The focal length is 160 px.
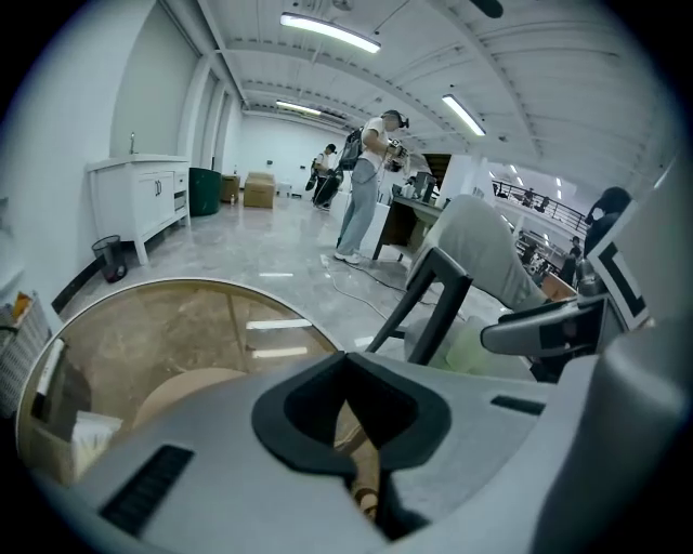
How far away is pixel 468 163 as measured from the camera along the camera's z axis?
3.270 meters

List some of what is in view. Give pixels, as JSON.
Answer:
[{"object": "table", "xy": [141, 337]}]

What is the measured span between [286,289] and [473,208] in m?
1.048

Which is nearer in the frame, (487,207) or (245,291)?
(245,291)

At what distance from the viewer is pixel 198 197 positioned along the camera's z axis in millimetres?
1669

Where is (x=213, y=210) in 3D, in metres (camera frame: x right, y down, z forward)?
(-1.948, -0.942, 1.982)

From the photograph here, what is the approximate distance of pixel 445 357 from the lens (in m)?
0.294

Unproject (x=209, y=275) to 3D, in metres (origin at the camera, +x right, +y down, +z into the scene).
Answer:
(-0.920, 0.015, 0.936)

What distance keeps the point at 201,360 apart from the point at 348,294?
0.933m

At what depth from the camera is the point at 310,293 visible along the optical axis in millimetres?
1066

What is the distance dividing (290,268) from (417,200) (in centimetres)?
122.0

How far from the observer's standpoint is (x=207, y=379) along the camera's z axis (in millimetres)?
316

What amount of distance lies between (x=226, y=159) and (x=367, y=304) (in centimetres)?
510.0

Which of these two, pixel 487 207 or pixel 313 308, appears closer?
pixel 487 207

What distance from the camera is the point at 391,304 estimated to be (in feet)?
3.895

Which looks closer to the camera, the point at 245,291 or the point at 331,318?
the point at 245,291

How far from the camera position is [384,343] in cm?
83.1

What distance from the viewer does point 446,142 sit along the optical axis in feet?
10.836
